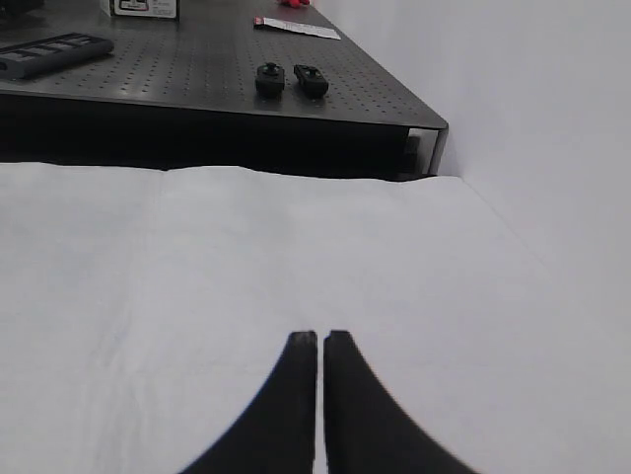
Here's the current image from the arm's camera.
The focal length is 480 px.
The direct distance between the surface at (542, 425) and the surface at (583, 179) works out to 25.9 cm.
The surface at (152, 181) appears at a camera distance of 49.9 cm.
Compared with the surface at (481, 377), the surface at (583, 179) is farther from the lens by 13.7 cm.
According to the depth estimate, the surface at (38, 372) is 29.2 cm from the camera.
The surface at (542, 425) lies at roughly 30.0 cm from the camera.
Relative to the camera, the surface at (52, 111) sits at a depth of 55.6 cm.
